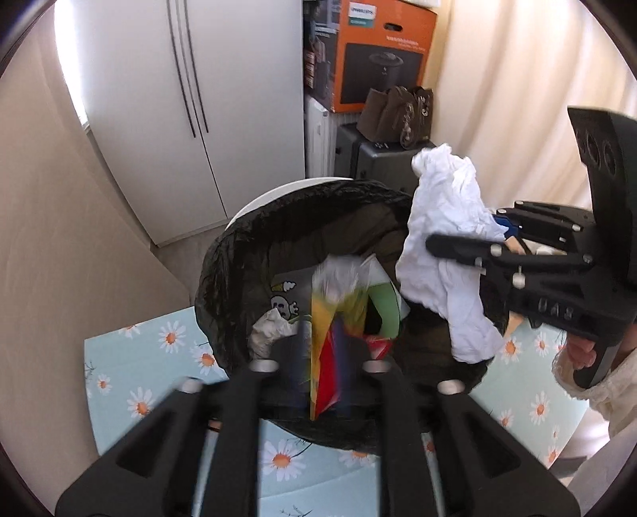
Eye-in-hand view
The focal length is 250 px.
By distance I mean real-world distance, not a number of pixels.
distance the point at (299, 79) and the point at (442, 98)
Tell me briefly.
Somewhere around 63.0 cm.
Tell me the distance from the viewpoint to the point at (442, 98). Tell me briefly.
Depth: 74.9 cm.
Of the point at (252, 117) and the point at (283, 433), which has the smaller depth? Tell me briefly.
The point at (283, 433), it seems.
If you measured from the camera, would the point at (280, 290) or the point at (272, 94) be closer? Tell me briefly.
The point at (280, 290).
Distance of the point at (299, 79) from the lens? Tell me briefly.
89.4 cm or so.
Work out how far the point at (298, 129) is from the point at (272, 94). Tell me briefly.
About 24.7 cm, straight-line.
